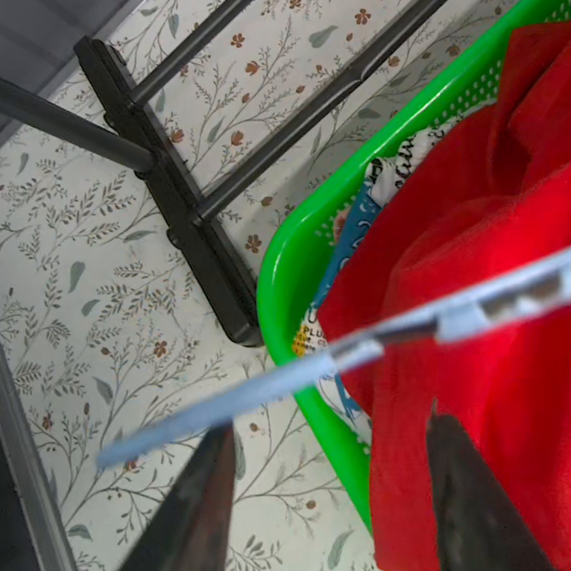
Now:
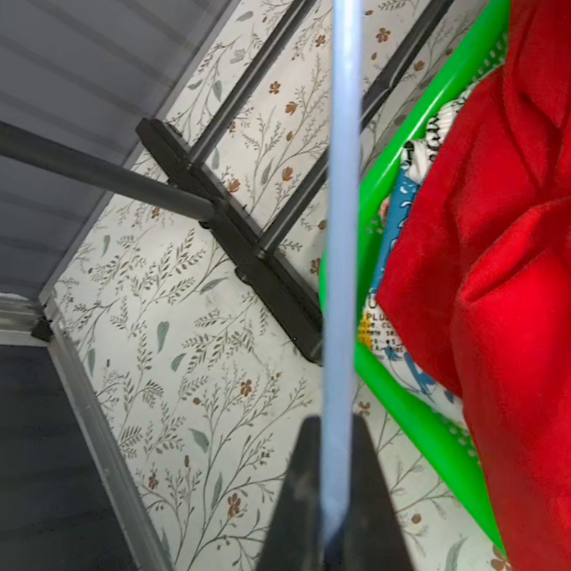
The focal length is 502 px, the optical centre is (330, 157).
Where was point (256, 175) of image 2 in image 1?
[202, 131]
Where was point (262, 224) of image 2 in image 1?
[201, 185]
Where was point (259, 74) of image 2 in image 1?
[224, 22]
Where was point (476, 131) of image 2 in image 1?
[452, 167]
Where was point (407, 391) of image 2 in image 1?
[331, 410]
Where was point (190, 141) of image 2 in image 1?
[135, 75]
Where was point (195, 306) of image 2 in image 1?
[116, 254]
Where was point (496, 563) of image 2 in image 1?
[374, 556]
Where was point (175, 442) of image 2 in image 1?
[76, 387]
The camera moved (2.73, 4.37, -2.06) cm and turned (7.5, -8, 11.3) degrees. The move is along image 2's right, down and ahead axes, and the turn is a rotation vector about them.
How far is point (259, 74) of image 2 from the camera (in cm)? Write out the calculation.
Same point in image 1: (224, 22)
Lens distortion: small, but non-square pixels can throw off triangulation
Depth ≈ 58.9 cm
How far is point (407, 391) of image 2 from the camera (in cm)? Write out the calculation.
Same point in image 1: (331, 410)
Lens distortion: small, but non-square pixels can throw off triangulation
Depth ≈ 30.5 cm
